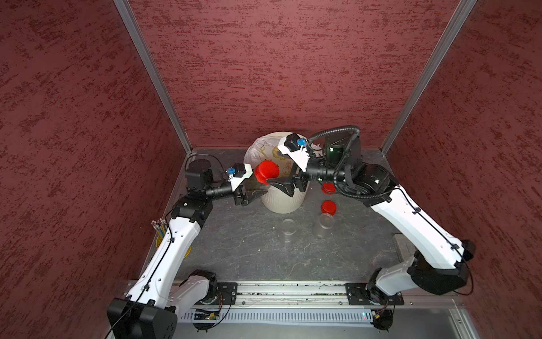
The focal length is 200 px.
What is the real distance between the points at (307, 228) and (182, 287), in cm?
54.3
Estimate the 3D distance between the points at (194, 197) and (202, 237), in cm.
41.6
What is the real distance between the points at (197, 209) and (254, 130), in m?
0.73
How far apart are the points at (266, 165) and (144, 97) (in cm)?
65.4
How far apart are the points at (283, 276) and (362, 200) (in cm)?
53.6
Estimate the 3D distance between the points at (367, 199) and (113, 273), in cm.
85.1
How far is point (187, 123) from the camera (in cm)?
113.3
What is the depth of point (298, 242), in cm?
88.4
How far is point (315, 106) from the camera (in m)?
1.04
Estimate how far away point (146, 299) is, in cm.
38.5
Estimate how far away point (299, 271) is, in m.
0.81
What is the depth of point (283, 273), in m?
0.81
